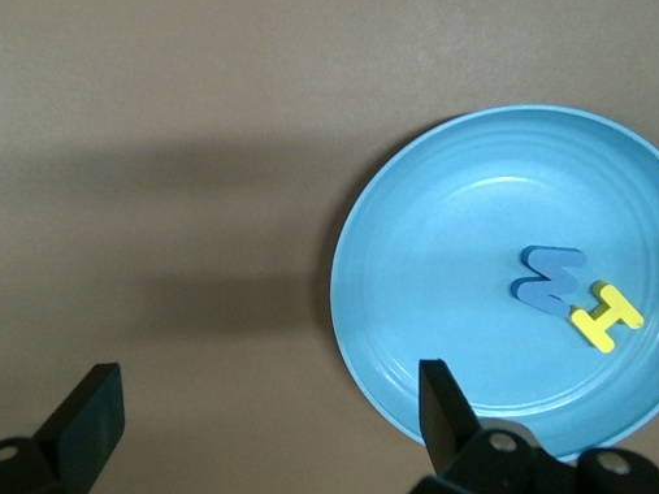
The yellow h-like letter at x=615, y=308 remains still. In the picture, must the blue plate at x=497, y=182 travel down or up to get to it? Down
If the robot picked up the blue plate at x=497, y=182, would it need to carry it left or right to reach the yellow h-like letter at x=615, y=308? Right
